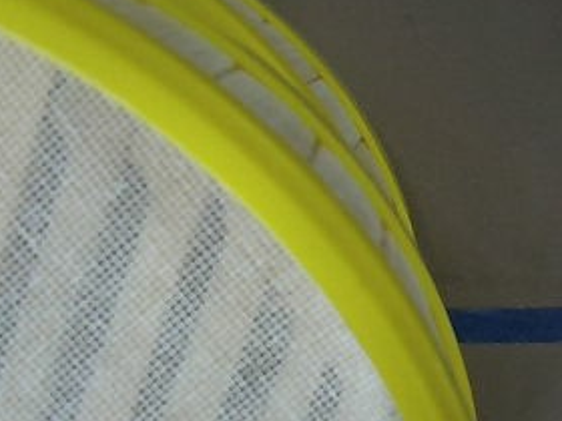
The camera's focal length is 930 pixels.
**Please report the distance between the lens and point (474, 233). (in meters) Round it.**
Looks like 0.24 meters.

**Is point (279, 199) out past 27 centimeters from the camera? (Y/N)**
N

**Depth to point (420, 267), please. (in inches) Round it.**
The depth is 7 inches.

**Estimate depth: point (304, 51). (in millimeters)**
It's about 229 millimeters away.

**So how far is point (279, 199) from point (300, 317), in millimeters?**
Around 58 millimeters.

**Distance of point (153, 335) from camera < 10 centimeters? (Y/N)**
N

